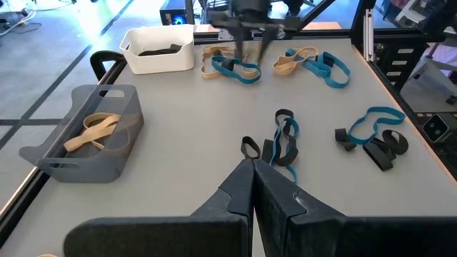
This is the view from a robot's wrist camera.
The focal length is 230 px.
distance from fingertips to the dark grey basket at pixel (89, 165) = 346 millimeters
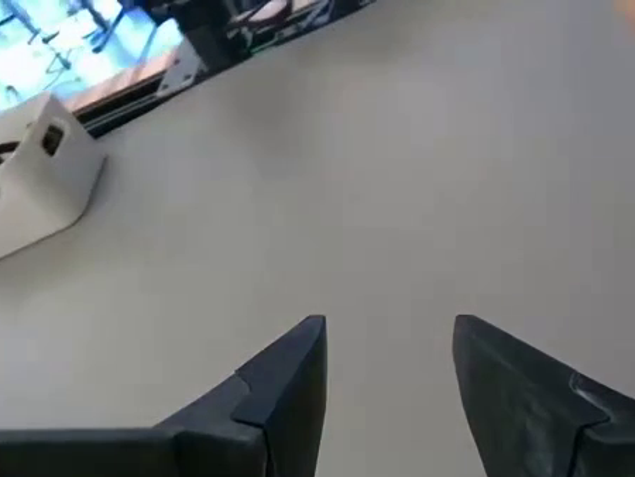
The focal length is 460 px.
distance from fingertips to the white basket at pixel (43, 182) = 426 millimeters
